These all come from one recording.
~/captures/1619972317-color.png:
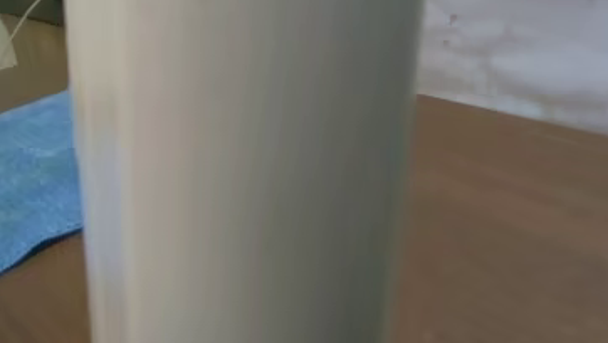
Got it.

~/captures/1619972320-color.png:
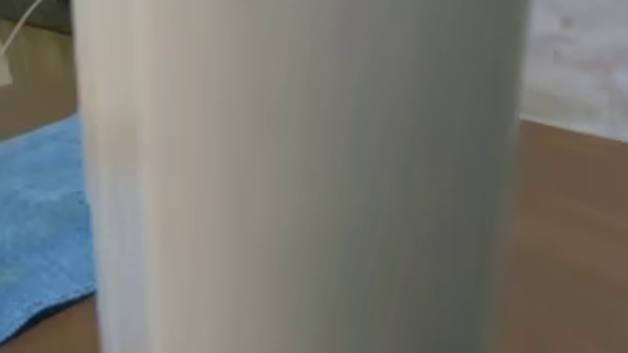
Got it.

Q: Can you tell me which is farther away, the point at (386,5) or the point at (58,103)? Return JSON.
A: {"answer": "point at (58,103)"}
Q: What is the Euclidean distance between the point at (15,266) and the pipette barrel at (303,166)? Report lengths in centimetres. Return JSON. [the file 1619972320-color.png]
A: {"answer_cm": 42.3}
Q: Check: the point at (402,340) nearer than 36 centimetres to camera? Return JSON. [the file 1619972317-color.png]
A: {"answer": true}
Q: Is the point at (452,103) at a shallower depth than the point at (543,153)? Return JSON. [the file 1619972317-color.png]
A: {"answer": false}
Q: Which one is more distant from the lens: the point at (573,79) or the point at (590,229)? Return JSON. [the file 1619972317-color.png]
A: {"answer": "point at (573,79)"}
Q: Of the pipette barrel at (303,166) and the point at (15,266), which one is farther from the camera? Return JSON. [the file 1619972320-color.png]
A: {"answer": "point at (15,266)"}
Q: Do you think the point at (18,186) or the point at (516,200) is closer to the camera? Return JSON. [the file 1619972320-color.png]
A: {"answer": "point at (516,200)"}
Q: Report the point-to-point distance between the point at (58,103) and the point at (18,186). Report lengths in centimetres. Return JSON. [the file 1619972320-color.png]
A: {"answer_cm": 19.6}
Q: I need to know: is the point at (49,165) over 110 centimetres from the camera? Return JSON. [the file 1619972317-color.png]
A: {"answer": false}
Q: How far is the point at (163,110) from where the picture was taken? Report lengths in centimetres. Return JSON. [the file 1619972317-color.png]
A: {"answer_cm": 4.9}
